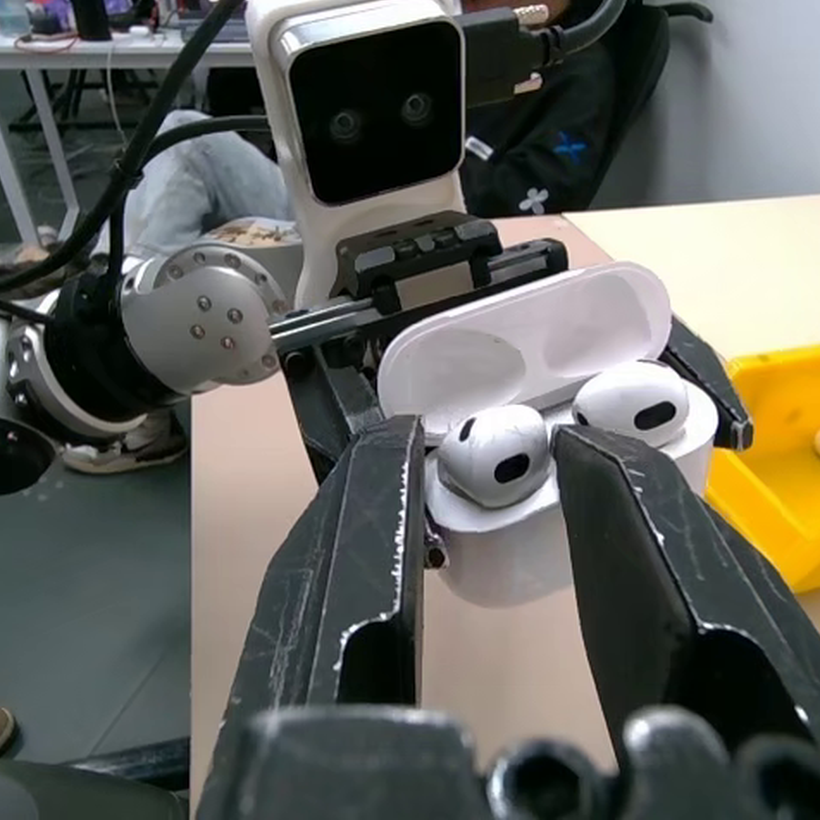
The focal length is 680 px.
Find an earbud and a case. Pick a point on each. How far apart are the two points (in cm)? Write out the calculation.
Earbud: pixel (493, 457), depth ~ 10.7 cm
Case: pixel (528, 345), depth ~ 11.9 cm
Gap across the image ~ 2.0 cm
Depth gap = 11.9 - 10.7 = 1.2 cm
Straight-line distance = sqrt(gap across the image**2 + depth gap**2) = sqrt(2.0**2 + 1.2**2) = 2.3 cm
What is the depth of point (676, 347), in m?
0.138
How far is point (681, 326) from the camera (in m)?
0.143
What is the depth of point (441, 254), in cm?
15.7
